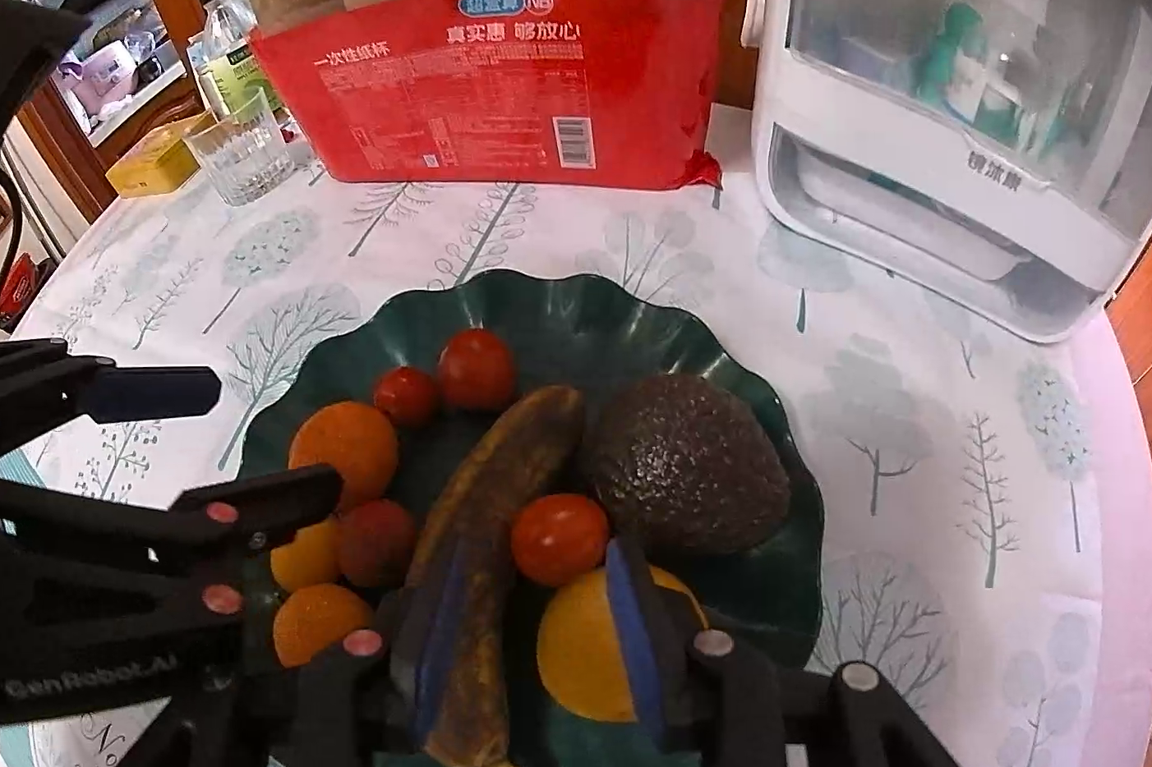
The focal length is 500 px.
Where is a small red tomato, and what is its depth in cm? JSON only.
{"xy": [407, 394], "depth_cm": 20.4}
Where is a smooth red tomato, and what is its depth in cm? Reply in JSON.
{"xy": [558, 535], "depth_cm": 14.5}
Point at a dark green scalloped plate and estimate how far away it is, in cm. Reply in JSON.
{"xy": [581, 331], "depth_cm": 21.8}
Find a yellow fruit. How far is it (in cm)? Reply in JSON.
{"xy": [581, 664], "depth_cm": 12.9}
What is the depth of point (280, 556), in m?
0.169
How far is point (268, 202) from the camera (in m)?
0.355
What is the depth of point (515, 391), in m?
0.213
